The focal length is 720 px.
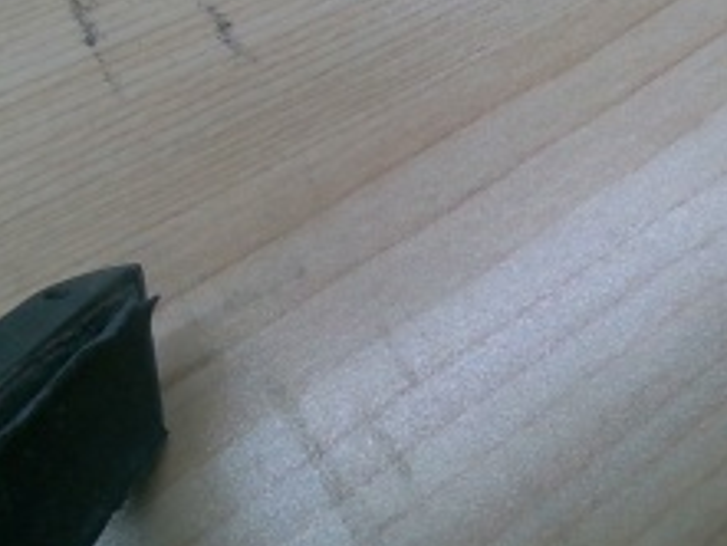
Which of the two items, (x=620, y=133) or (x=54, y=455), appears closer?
(x=54, y=455)

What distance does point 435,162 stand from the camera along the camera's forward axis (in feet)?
0.374

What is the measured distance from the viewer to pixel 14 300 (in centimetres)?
11.1

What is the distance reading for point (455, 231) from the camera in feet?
0.357

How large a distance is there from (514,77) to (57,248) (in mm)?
78

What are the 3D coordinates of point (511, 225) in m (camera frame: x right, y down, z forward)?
(0.023, -0.007, 0.108)

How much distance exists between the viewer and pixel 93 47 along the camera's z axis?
0.424 ft

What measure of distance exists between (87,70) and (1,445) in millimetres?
83

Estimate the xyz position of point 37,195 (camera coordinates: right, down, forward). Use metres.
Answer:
(-0.051, -0.012, 0.118)

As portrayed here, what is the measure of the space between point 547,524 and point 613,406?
1.8 centimetres

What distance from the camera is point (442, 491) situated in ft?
0.309

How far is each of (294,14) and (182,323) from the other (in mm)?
60

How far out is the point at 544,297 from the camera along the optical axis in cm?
10.3

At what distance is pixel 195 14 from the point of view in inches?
5.13

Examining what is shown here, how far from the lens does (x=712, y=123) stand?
0.369 ft

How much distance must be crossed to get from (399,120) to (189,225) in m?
0.038

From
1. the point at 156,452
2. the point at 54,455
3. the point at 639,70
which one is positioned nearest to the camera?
the point at 54,455

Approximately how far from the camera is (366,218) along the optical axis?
0.111 metres

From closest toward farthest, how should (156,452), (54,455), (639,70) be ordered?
(54,455) < (156,452) < (639,70)

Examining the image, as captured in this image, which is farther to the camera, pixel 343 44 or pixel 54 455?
pixel 343 44

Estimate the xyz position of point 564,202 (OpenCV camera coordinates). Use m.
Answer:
(0.031, -0.011, 0.109)

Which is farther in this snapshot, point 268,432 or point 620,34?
point 620,34

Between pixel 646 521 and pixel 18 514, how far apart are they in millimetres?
72
